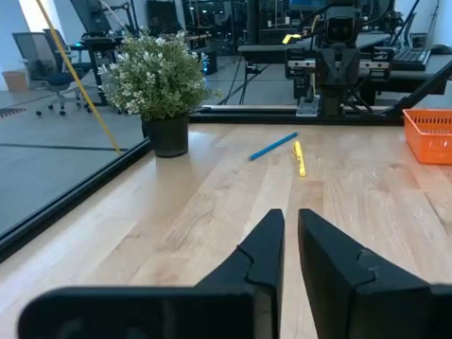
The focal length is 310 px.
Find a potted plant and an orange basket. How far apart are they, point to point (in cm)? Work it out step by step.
Potted plant: pixel (155, 88), depth ≈ 48.2 cm
Orange basket: pixel (449, 139), depth ≈ 48.0 cm
Gap across the image ≈ 47.1 cm
Depth gap = 48.2 - 48.0 = 0.2 cm
Distance = √(gap across the image² + depth gap²) = √(47.1² + 0.2²) = 47.1 cm
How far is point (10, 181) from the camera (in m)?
2.456
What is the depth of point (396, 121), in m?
0.696
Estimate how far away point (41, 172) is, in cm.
258.2
